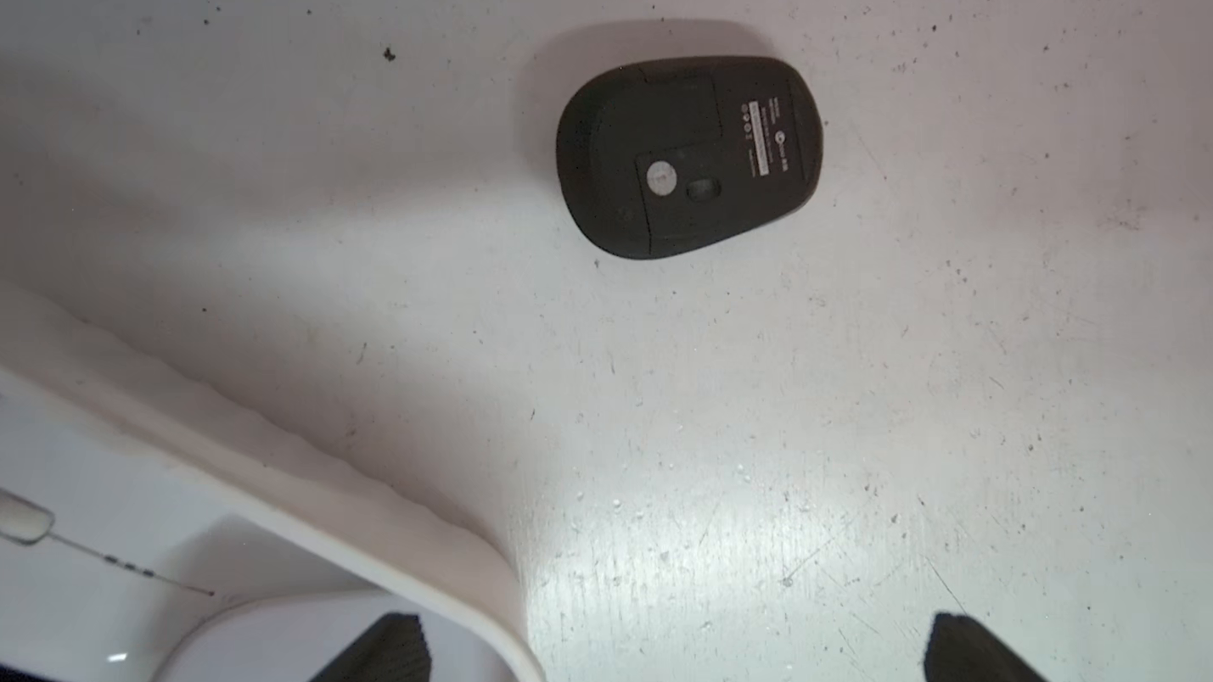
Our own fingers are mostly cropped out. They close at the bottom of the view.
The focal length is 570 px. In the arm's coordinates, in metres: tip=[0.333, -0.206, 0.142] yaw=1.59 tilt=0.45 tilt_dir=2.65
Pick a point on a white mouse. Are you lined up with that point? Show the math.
White mouse: pixel (50, 549)
Where the gripper would land: (595, 440)
Offset right in the picture ~ -0.135 m
Offset up in the picture ~ -0.001 m
Picture right, in the arm's axes = (cos(yaw), sin(yaw)) = (cos(1.59), sin(1.59)) = (-0.019, 1.000)
Picture up, in the arm's axes = (-sin(yaw), cos(yaw)) = (-1.000, -0.019)
Move = offset right * picture right + offset up * picture up = -0.135 * (-0.019, 1.000) + (-0.001) * (-1.000, -0.019) = (0.004, -0.135) m
Goal = tip + move = (0.333, -0.206) + (0.004, -0.135) = (0.337, -0.341) m
Length of the move = sqrt(0.004**2 + (-0.135)**2) = 0.135 m
Lined up (within 0.02 m)? 0.135 >= 0.02, so no
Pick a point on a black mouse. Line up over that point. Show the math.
Black mouse: pixel (689, 142)
Where the gripper would land: (595, 440)
Offset right in the picture ~ 0.028 m
Offset up in the picture ~ 0.099 m
Picture right, in the arm's axes = (cos(yaw), sin(yaw)) = (cos(1.59), sin(1.59)) = (-0.019, 1.000)
Picture up, in the arm's axes = (-sin(yaw), cos(yaw)) = (-1.000, -0.019)
Move = offset right * picture right + offset up * picture up = 0.028 * (-0.019, 1.000) + 0.099 * (-1.000, -0.019) = (-0.100, 0.026) m
Goal = tip + move = (0.333, -0.206) + (-0.100, 0.026) = (0.233, -0.180) m
Length of the move = sqrt((-0.100)**2 + 0.026**2) = 0.103 m
Lined up already (within 0.02 m)? 0.103 >= 0.02, so no
